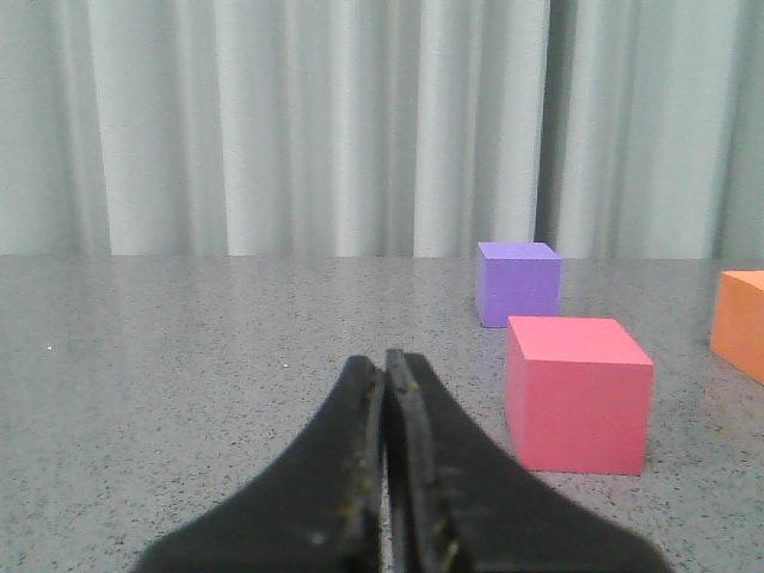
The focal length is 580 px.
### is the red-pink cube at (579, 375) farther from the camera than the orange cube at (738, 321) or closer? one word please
closer

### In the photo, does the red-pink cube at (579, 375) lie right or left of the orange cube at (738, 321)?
left

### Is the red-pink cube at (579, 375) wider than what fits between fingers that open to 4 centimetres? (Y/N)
Y

